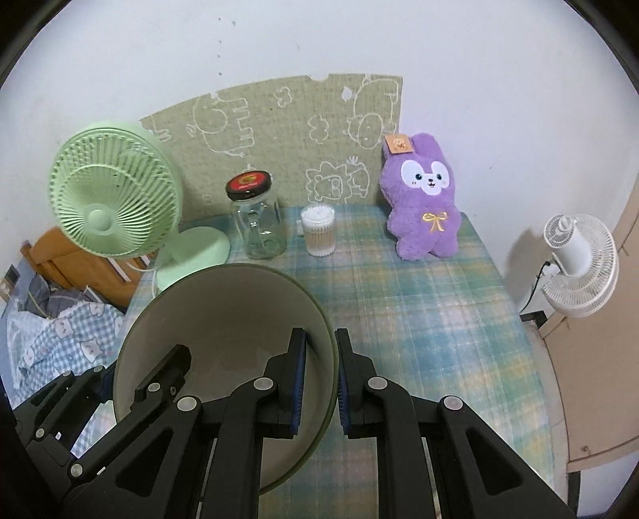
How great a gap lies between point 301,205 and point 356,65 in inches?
12.06

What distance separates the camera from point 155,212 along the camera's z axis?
0.818 ft

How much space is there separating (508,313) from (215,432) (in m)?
0.426

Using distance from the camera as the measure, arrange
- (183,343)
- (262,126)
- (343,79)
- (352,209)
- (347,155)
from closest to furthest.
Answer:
(183,343), (343,79), (262,126), (347,155), (352,209)

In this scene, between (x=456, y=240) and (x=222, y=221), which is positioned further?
(x=222, y=221)

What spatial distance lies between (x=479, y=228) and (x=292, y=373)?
650 millimetres

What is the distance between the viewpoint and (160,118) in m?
0.330

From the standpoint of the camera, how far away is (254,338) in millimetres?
153

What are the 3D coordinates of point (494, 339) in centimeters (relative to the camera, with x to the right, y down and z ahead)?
(26.4, 9.7, 29.0)

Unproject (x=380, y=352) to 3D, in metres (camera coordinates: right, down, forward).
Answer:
(0.083, 0.103, 0.305)

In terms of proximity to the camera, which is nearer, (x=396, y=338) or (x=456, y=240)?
(x=396, y=338)

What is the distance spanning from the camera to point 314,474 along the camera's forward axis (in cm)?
20.9

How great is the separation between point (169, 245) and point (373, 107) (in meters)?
0.439

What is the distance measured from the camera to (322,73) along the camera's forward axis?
0.303 m

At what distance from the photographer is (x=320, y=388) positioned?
0.099 m

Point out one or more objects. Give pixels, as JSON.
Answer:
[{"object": "white fan", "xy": [578, 263]}]

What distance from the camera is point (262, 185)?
0.337 meters

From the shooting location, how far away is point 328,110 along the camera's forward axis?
35.5 centimetres
